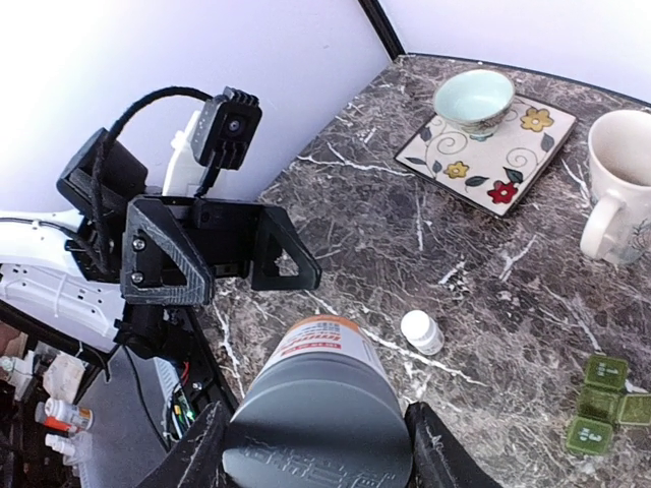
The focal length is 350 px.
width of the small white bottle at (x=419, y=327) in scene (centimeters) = 3
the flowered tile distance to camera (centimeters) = 41
